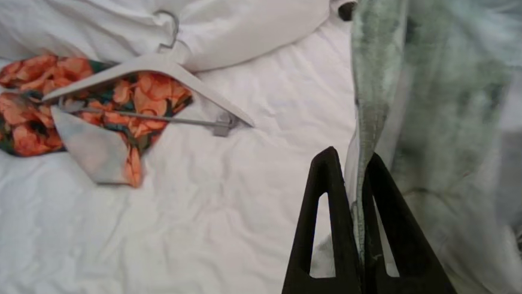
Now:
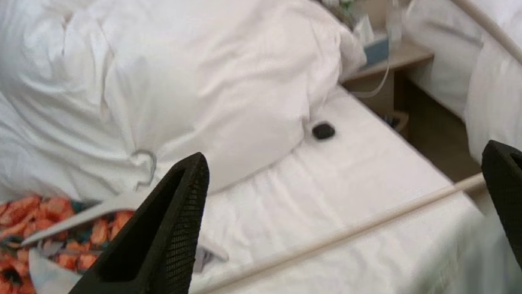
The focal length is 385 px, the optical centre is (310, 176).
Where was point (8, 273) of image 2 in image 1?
[34, 124]
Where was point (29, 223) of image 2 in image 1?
[47, 80]
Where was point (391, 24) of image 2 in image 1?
out of view
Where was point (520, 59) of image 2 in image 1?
out of view
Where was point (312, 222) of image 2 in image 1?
[338, 96]
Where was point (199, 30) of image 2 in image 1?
out of view
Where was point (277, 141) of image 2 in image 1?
[304, 14]
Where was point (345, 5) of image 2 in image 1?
out of view
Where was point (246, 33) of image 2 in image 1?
out of view
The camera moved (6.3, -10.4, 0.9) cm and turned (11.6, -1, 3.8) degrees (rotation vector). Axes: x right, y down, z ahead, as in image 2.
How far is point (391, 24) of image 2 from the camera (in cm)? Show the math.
In image 1: out of view, so can't triangulate
Depth by eye: about 156.5 cm
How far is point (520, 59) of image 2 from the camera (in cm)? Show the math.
In image 1: out of view, so can't triangulate
Depth by eye: about 102.0 cm
